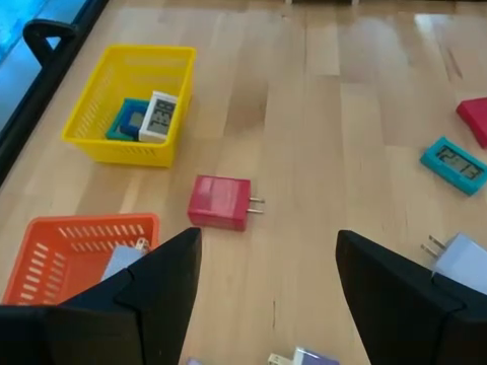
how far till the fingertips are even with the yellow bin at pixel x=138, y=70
approx. 13.8 inches
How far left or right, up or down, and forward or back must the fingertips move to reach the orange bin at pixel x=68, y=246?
6.6 inches to the left, 4.0 inches down, 6.6 inches forward
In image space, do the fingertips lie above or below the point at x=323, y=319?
above
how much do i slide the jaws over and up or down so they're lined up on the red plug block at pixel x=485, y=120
10.6 inches to the right, 0.0 inches up
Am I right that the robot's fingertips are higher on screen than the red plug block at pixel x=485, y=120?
no
